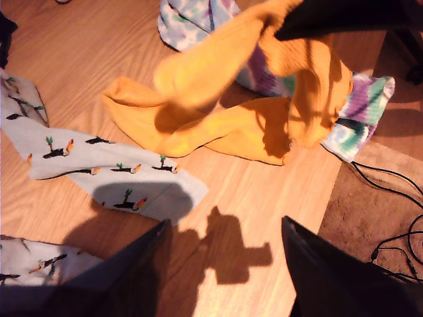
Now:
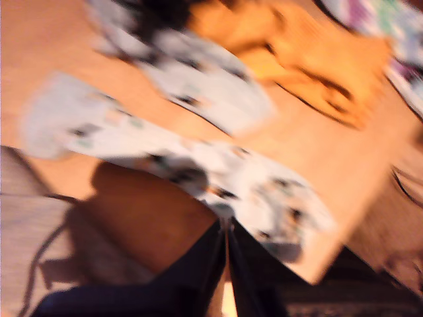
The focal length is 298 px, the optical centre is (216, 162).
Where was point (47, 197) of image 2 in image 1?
out of view
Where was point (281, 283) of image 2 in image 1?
on the gripper
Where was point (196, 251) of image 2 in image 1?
on the gripper
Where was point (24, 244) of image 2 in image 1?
out of view
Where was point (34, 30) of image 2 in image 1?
out of view
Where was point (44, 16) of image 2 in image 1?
out of view
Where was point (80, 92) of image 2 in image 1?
out of view
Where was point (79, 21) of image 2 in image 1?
out of view
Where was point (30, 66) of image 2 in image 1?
out of view
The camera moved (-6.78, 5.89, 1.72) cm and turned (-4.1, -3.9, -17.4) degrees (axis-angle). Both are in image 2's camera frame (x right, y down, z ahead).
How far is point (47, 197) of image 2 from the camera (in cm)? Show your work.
Same point in image 1: out of view, so can't triangulate
Estimated depth ~ 23.7 cm
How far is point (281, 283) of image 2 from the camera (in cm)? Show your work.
Same point in image 1: it moves with the camera, so can't triangulate
Estimated depth ~ 7.9 cm
